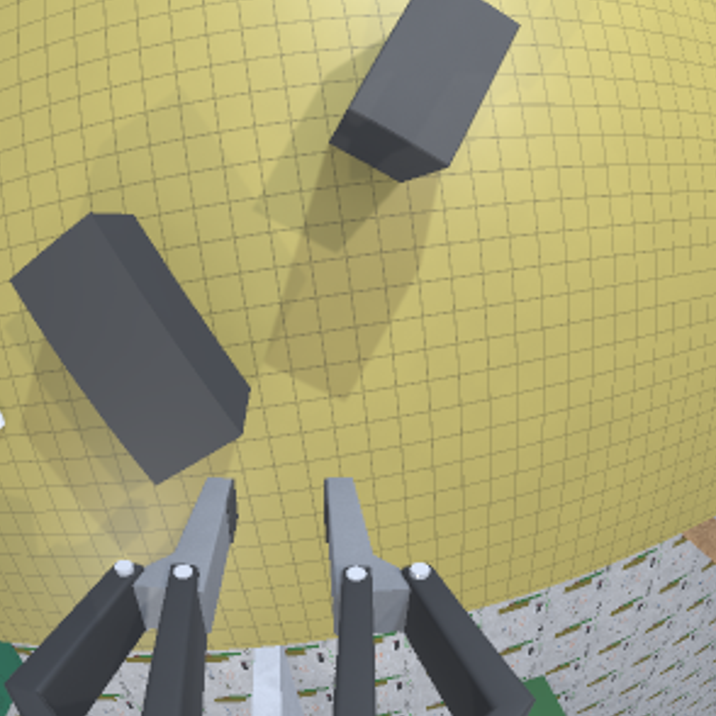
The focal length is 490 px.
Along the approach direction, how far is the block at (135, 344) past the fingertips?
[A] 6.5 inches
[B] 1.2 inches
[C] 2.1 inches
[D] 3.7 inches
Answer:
[C] 2.1 inches
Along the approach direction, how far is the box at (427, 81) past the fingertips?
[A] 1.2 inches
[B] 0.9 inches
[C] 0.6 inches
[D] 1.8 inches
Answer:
[D] 1.8 inches
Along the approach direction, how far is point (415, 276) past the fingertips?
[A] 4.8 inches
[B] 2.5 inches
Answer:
[A] 4.8 inches
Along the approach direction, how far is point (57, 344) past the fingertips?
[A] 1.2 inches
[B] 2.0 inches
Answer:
[B] 2.0 inches
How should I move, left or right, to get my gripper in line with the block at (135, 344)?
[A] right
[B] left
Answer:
[B] left
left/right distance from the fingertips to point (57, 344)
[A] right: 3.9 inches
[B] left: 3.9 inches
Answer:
[B] left: 3.9 inches
